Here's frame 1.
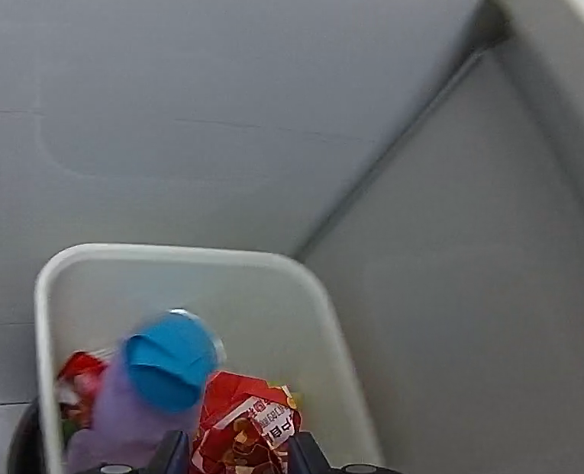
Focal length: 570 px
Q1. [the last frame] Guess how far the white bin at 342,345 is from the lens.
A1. 39.5 centimeters

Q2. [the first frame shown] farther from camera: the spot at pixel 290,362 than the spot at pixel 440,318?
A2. yes

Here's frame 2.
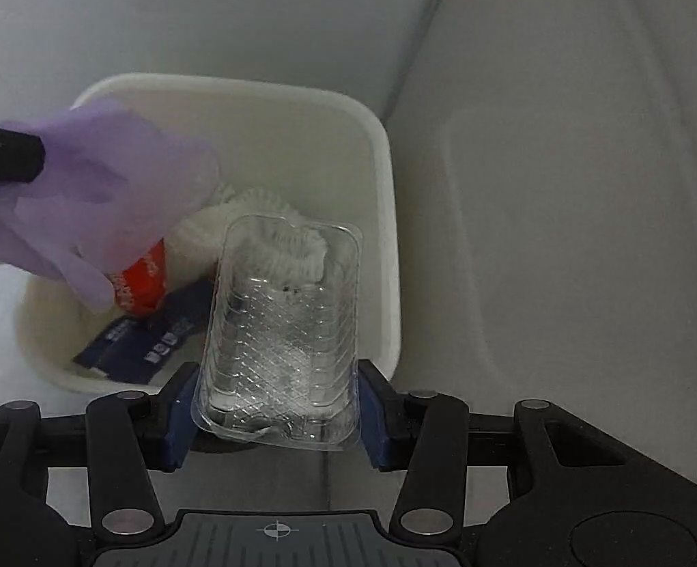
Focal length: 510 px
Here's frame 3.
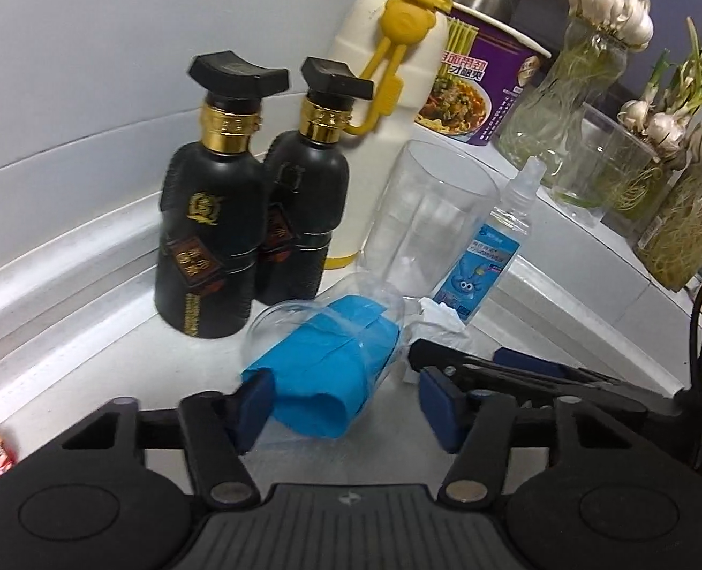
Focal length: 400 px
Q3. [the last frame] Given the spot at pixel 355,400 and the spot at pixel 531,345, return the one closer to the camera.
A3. the spot at pixel 355,400

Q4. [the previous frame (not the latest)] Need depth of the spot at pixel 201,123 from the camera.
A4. 32.1 centimeters

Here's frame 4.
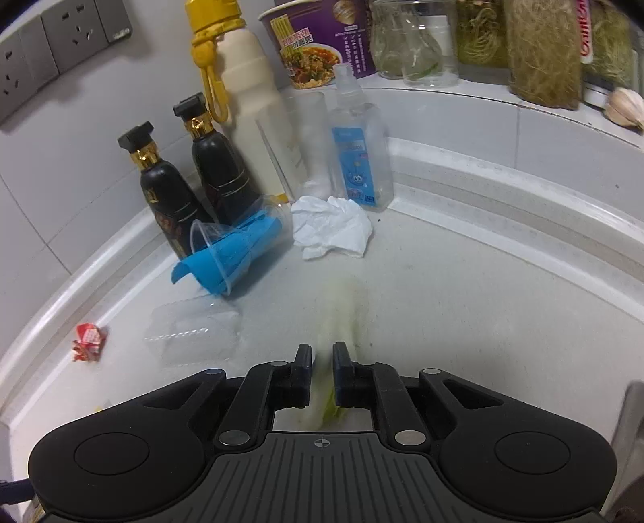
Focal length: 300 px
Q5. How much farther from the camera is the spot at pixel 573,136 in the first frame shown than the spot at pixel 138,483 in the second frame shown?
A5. 18.2 centimeters

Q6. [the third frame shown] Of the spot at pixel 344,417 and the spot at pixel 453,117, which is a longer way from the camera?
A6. the spot at pixel 453,117

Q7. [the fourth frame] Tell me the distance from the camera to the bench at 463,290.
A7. 19.4 centimeters

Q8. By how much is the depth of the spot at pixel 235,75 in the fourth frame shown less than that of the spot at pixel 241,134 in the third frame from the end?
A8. 11.6 centimeters

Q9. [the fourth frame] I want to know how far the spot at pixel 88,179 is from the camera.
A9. 22.3 centimeters

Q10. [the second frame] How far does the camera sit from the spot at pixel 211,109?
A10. 31.4 centimeters

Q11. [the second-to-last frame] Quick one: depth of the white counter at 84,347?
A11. 18.1 centimeters

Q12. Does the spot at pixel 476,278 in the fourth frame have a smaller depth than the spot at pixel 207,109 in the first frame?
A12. yes

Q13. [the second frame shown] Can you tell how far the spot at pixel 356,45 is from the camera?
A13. 30.6 centimeters

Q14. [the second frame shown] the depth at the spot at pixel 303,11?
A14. 27.6 centimeters

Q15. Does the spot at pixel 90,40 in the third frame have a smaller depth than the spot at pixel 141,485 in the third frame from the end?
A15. no

